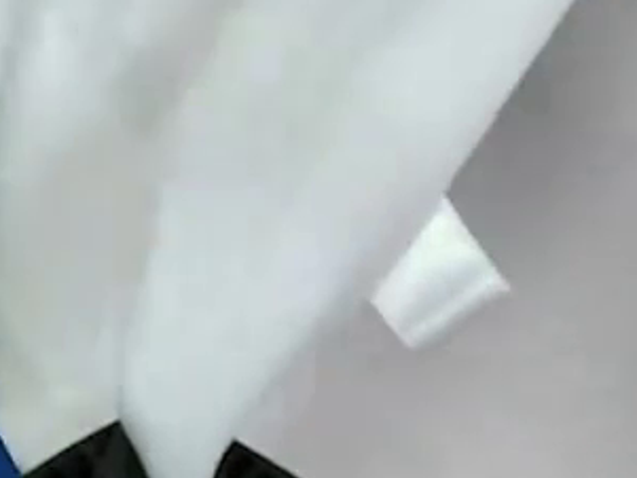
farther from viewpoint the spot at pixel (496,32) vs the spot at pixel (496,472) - the spot at pixel (496,472)
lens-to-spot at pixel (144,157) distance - 8.7 inches
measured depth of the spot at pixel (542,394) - 9.0 inches
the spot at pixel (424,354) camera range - 9.0 inches
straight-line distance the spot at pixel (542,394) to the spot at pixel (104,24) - 5.2 inches
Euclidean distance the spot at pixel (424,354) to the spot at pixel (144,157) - 3.2 inches
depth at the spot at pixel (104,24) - 8.8 inches
